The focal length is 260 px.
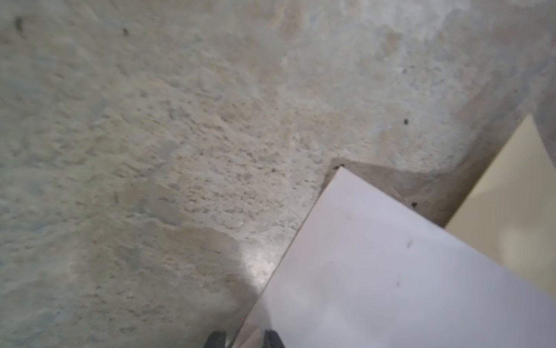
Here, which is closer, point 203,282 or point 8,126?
point 8,126

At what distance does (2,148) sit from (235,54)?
2.37 inches

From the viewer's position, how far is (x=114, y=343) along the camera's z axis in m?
0.075

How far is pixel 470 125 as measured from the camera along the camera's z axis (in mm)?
109

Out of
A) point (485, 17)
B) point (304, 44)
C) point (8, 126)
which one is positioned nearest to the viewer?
point (8, 126)

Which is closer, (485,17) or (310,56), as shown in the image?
(310,56)

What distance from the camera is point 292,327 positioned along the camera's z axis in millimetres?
101

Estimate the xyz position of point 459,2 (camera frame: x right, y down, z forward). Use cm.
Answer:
(5.6, -5.0, 9.5)

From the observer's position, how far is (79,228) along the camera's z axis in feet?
0.212

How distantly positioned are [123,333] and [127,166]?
0.167 feet

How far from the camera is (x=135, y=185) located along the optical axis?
0.068m

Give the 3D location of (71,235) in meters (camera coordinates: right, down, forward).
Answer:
(-0.056, 0.015, 0.064)

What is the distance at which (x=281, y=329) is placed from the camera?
3.89 inches

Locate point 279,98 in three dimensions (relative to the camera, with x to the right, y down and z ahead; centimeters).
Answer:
(0.0, -2.0, 7.9)

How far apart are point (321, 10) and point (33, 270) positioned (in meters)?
0.103

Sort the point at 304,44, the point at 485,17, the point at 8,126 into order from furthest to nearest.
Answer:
the point at 485,17, the point at 304,44, the point at 8,126

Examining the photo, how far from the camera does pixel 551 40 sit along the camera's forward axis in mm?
114

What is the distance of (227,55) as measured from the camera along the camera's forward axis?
71mm

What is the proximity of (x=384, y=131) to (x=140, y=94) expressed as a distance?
0.077m

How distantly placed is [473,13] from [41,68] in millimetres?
126

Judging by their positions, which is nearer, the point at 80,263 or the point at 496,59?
the point at 80,263

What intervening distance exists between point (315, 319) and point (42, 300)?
0.304 ft

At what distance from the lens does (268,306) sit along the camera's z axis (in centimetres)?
9.4
